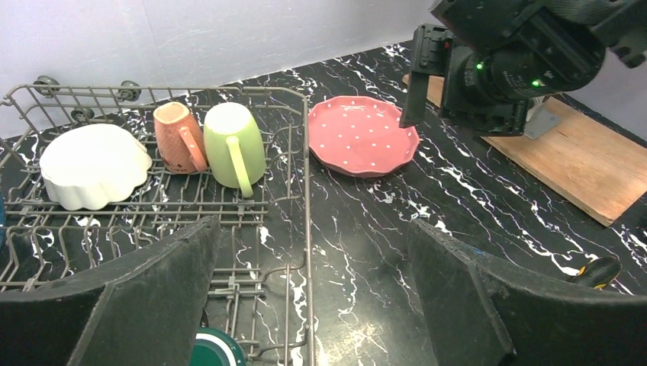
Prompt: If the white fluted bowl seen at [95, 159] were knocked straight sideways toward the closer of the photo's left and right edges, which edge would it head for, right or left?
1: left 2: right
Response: 1

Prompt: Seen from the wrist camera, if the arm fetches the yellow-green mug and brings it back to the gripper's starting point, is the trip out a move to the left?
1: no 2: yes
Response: 2

